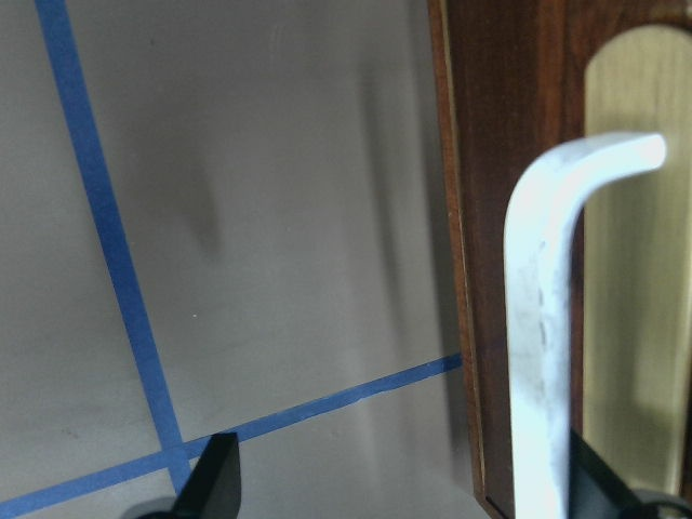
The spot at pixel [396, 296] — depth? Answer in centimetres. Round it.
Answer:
27 centimetres
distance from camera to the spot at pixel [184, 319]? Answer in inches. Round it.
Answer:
9 inches
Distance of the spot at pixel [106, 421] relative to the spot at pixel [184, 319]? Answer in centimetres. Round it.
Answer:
6 centimetres
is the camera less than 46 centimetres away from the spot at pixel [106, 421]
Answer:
Yep
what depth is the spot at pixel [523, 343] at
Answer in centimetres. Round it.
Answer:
12 centimetres
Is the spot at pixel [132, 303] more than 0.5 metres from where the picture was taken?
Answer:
Nope
